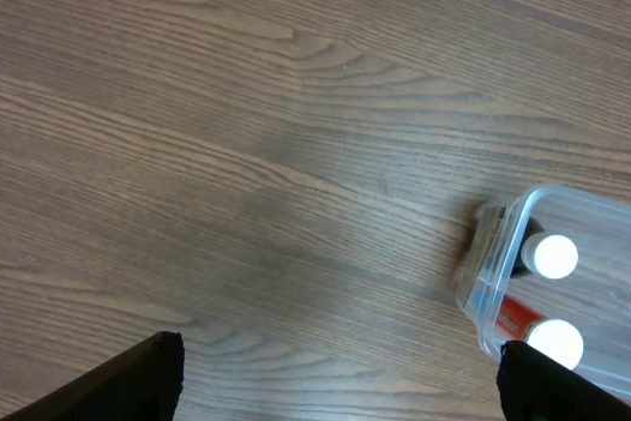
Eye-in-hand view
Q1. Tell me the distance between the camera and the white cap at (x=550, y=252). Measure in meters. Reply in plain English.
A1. About 0.26 metres.

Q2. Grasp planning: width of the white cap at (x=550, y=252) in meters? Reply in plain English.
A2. 0.04 metres

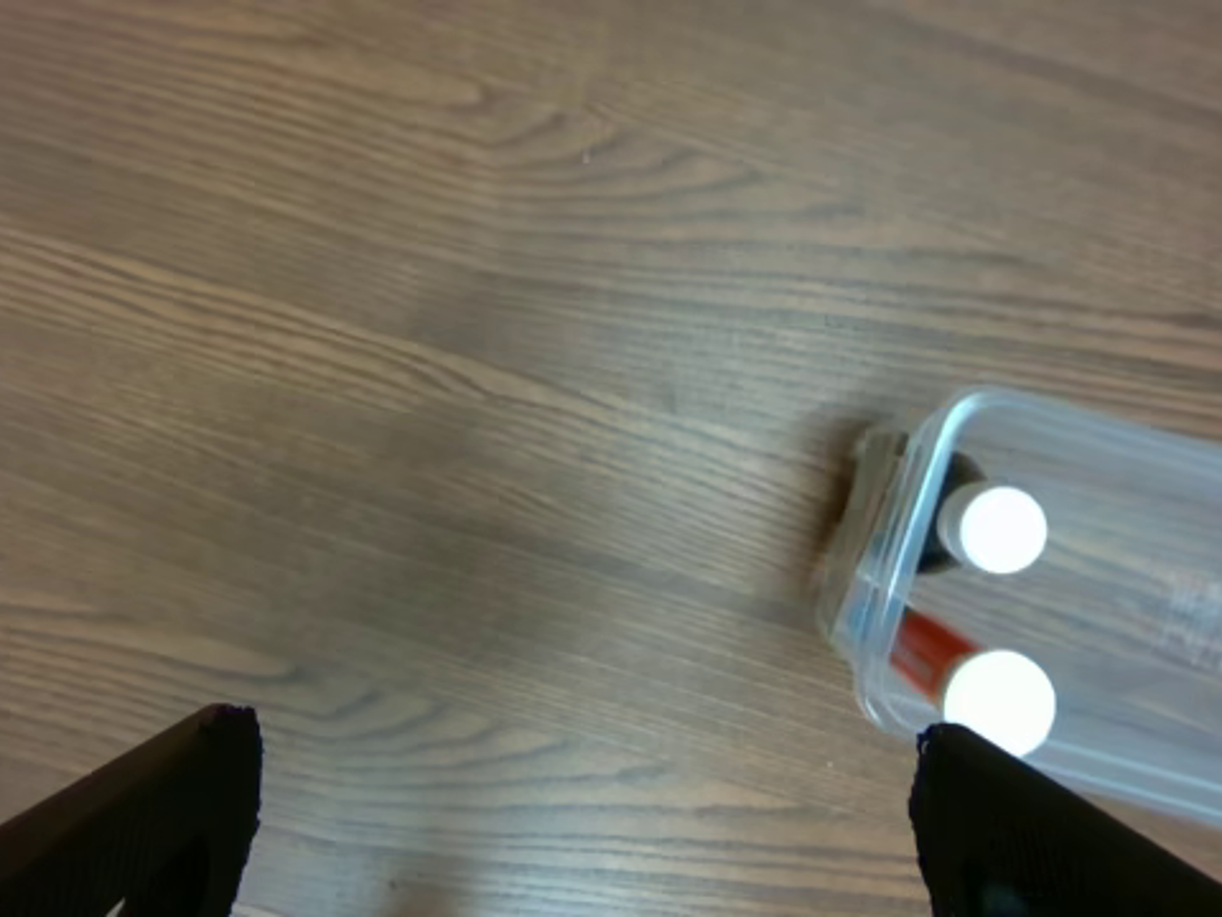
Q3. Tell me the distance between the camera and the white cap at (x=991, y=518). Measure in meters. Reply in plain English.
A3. About 0.28 metres.

